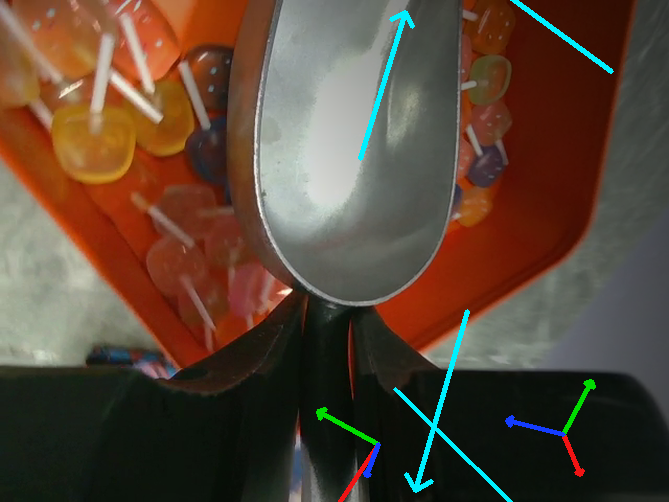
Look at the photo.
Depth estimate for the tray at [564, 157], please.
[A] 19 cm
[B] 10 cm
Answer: A
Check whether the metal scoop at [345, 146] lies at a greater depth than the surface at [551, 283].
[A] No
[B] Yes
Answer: A
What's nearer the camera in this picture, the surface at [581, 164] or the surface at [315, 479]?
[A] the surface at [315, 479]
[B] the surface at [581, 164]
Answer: A
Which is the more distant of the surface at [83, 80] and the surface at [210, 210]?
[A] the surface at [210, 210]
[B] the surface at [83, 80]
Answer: A
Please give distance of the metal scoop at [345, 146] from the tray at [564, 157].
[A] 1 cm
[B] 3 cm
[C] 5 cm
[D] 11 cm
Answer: D
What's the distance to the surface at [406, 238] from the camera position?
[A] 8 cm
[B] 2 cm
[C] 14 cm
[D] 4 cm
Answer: C
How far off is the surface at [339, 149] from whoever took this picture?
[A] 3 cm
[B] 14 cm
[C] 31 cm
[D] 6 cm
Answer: B
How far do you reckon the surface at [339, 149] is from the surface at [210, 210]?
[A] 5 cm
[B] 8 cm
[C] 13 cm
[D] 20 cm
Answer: A
